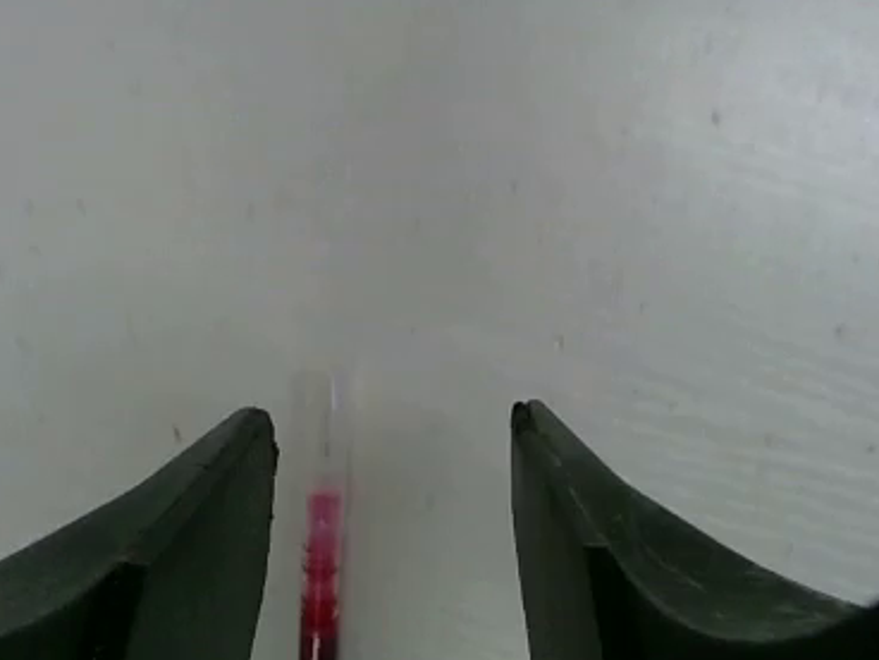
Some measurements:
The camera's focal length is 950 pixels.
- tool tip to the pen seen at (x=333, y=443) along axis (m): 0.040
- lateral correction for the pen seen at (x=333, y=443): left
